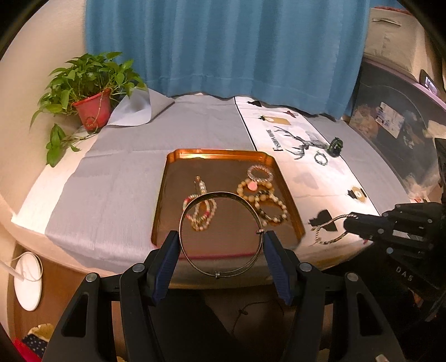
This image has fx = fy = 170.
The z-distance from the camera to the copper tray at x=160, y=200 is 30.4 centimetres.
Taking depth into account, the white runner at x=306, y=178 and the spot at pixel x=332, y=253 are 19.0 centimetres apart.
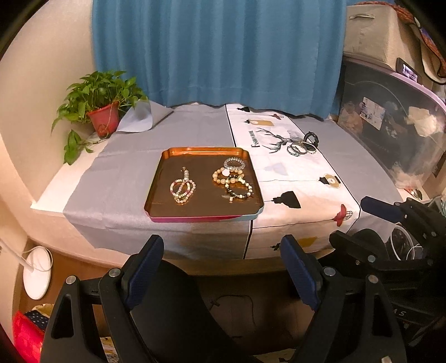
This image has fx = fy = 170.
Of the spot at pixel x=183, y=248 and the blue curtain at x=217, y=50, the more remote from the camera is the blue curtain at x=217, y=50.
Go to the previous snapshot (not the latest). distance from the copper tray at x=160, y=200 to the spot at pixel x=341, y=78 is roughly 92.5 centimetres
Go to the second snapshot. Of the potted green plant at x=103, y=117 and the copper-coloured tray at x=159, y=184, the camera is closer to the copper-coloured tray.
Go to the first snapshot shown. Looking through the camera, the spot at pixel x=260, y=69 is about 59.6 centimetres away.
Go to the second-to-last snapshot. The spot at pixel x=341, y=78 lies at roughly 55.0 centimetres from the camera.
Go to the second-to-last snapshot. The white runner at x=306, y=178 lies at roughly 38.6 centimetres from the camera.
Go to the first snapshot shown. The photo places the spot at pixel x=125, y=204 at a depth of 29.5 centimetres.
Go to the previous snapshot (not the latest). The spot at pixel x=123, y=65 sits 37.1 centimetres from the camera.
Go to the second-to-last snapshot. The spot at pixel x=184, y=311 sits 20.9 centimetres from the camera.
